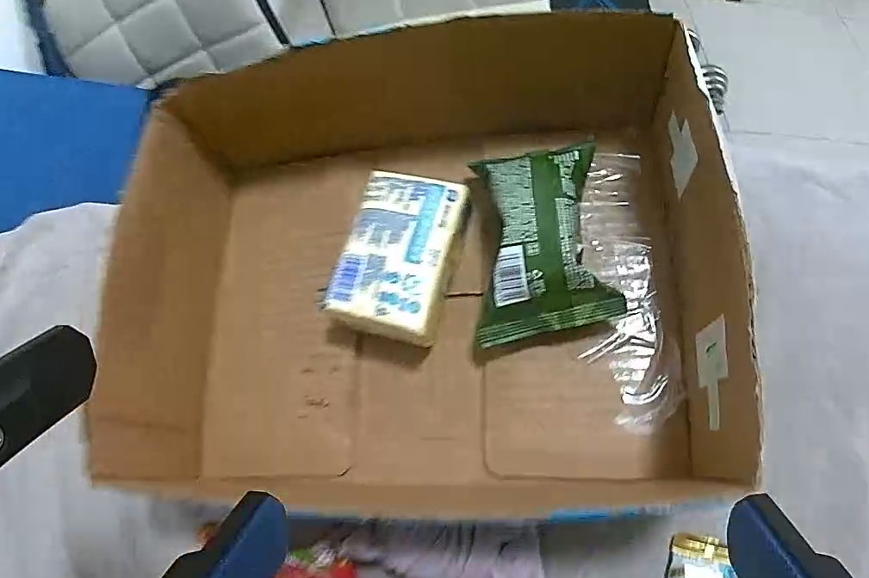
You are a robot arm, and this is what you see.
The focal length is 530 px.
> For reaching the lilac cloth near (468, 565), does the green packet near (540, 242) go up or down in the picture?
down
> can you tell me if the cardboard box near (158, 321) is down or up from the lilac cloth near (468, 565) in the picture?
up
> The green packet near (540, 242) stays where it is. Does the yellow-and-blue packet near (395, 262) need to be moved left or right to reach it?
right
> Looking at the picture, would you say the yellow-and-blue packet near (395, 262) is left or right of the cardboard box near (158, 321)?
right
